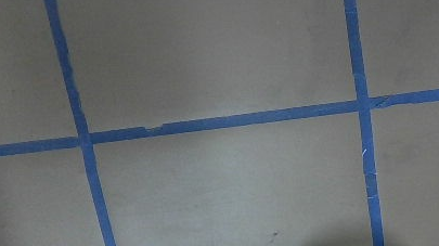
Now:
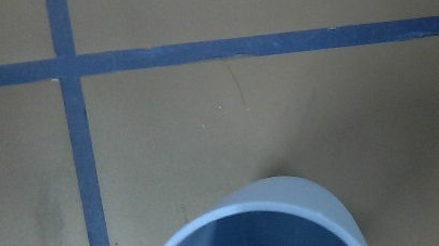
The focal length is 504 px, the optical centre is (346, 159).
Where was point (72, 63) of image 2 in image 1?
out of view
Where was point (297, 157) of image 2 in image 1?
out of view
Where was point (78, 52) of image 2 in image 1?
out of view
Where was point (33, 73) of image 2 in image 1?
out of view
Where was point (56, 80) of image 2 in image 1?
out of view
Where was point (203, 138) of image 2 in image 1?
out of view
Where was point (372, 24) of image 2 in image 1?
out of view
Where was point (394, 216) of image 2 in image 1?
out of view
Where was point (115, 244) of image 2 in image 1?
out of view
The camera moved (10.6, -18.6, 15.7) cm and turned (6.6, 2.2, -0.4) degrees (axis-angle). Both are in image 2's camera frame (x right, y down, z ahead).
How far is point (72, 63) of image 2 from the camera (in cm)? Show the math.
Same point in image 1: out of view, so can't triangulate
Estimated depth: about 24.1 cm
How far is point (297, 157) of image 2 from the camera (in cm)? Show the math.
Same point in image 1: out of view, so can't triangulate
Estimated depth: about 25.1 cm
